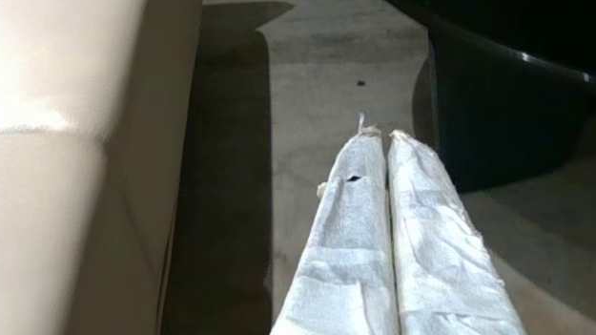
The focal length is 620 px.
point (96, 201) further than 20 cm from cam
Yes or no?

Yes

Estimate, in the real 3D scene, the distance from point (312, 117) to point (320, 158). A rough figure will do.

Approx. 13 cm

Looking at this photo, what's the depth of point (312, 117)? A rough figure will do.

Approx. 122 cm

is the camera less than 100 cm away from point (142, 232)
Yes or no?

Yes

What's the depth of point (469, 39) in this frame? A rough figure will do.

Approx. 60 cm

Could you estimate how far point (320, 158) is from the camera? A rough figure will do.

Approx. 112 cm

